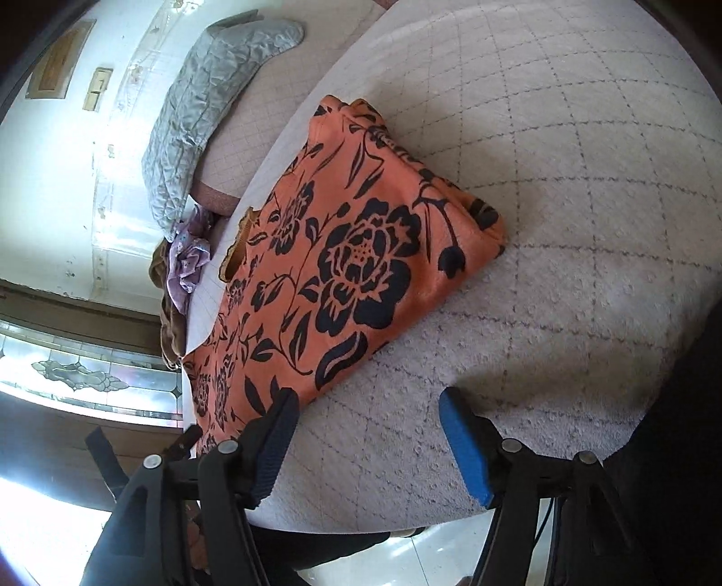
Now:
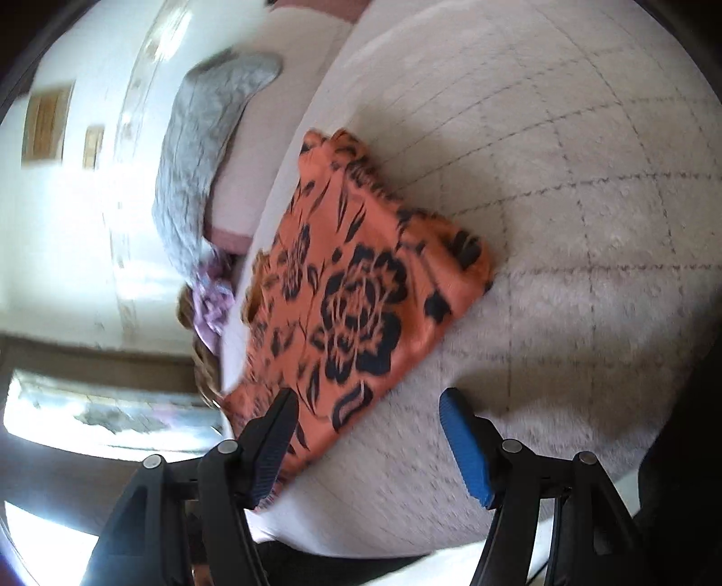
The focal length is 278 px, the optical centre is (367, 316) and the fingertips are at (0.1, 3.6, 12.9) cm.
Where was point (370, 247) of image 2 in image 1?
[384, 202]
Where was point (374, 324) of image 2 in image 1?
[381, 274]
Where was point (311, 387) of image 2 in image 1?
[296, 339]
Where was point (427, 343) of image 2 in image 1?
[435, 295]
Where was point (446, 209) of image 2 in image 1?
[462, 182]
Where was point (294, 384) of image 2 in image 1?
[275, 336]
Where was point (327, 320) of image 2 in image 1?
[324, 271]
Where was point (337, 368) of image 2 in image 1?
[331, 317]
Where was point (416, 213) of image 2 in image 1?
[437, 177]
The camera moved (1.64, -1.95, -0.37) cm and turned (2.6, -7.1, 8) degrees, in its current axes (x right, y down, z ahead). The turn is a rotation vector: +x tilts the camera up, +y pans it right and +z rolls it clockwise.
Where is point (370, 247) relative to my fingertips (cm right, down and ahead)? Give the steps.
In image 1: (384, 202)
Lens distortion: too large to triangulate
Depth by eye ≈ 14.2 cm
Right of the camera = (x - centre x) * depth / focal length = (370 - 367) * 14.2 / 278 = 0.2 cm
Down from the camera = (y - centre y) * depth / focal length = (247 - 316) * 14.2 / 278 = -3.5 cm
From the fingertips = (right, down, depth) - fingertips = (0.2, -3.5, 14.2) - (0.1, 3.6, 12.9) = (0.1, -7.1, 1.3) cm
Between the fingers? no
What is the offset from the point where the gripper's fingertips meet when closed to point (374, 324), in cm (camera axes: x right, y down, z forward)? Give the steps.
In image 1: (381, 274)
Lens distortion: small
Corrected for the turn = (381, 274) rotated by (-2.6, 7.1, -8) degrees = (410, 282)
Shift in y = 282 - 324 = -42 px
Pixels from centre = 282 - 316 = -34 px
Depth = (focal length * move down - pixels from centre * move ahead) / shift = (278 * (-1.95) - (-34) * (-0.37)) / (-42) = (-542.1 - 12.58) / (-42) = -554.68 / (-42) = 13.2 cm
Right of the camera = (x - centre x) * depth / focal length = (374 - 367) * 13.2 / 278 = 0.3 cm
Down from the camera = (y - centre y) * depth / focal length = (324 - 316) * 13.2 / 278 = 0.4 cm
From the fingertips = (right, down, depth) - fingertips = (0.3, 0.4, 13.2) - (0.1, 3.6, 12.9) = (0.2, -3.2, 0.3) cm
Between the fingers? no
